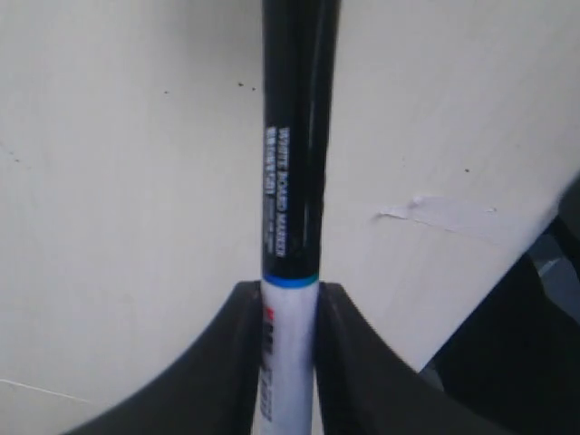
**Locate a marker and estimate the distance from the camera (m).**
(299, 136), 0.090 meters

